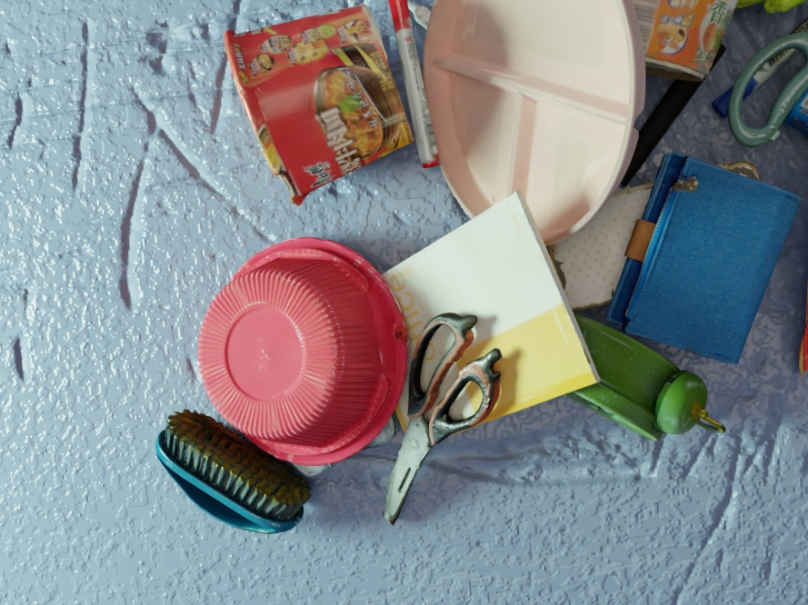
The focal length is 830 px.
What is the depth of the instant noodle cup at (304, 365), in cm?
67.6
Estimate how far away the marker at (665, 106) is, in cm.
66.5
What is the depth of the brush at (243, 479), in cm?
72.1
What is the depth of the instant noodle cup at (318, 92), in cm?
64.5
